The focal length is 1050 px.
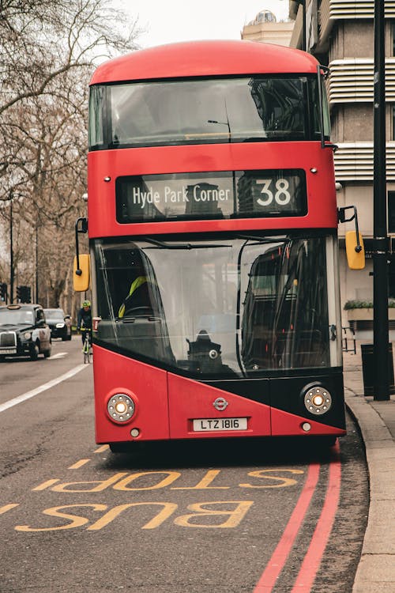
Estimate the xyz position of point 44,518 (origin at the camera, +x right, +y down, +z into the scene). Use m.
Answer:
(-1.09, 1.59, 7.54)

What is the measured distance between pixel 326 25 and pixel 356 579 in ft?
132

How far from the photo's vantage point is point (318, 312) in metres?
9.59

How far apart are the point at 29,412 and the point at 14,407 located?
971 millimetres

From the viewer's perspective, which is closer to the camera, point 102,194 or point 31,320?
point 102,194

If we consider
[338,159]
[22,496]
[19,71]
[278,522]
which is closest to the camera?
[278,522]

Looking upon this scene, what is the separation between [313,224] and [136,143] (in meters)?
1.81

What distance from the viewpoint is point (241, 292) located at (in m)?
9.56

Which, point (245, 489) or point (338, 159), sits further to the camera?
point (338, 159)

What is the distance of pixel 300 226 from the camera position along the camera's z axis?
9.63m

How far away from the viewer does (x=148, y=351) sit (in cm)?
959

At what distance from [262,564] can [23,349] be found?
27653mm

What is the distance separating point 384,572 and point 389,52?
130ft

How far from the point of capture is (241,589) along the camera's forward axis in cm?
535

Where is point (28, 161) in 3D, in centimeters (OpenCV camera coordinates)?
(-598, -477, 3734)

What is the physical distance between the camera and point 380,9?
48.3ft

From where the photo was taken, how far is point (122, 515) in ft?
24.8

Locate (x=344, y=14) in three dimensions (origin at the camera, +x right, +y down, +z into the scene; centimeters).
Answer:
(585, -1118, 4184)

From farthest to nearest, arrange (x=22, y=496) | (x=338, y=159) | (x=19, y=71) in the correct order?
(x=338, y=159), (x=19, y=71), (x=22, y=496)

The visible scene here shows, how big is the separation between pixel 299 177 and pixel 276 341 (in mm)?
1535

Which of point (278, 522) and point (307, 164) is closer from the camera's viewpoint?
point (278, 522)

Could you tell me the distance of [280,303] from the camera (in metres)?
9.58

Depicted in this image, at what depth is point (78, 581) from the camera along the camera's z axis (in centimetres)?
560
